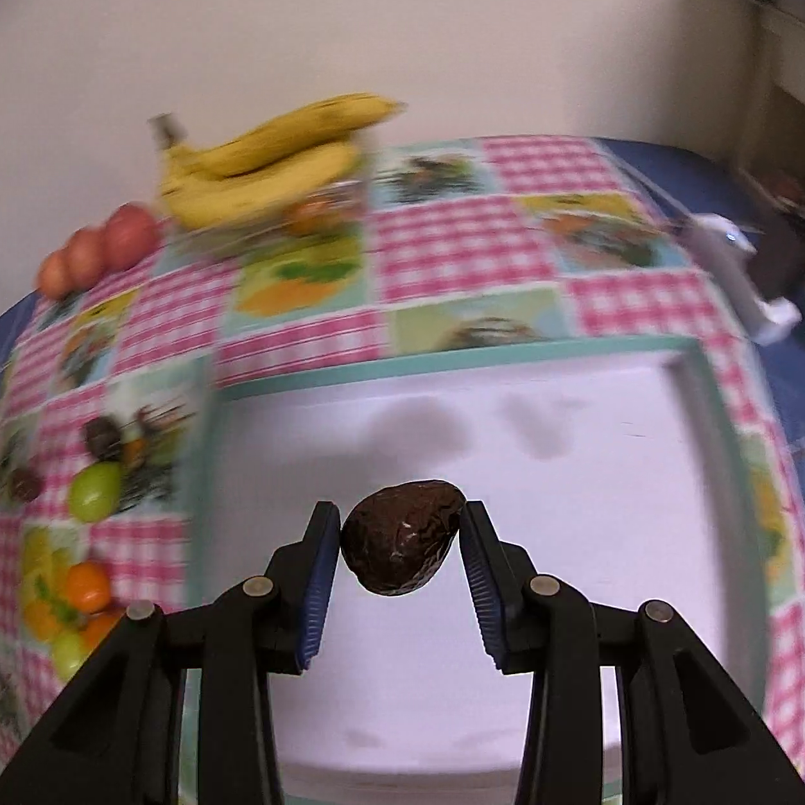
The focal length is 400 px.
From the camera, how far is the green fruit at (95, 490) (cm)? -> Roughly 20.5 centimeters
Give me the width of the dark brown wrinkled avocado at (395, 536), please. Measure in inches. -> Roughly 1.2 inches
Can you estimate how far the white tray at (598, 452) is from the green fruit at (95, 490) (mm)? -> Roughly 311 millimeters
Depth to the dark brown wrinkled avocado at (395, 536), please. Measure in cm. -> Roughly 10.6 centimeters
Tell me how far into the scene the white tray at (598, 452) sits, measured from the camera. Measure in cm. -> Roughly 19.0 centimeters
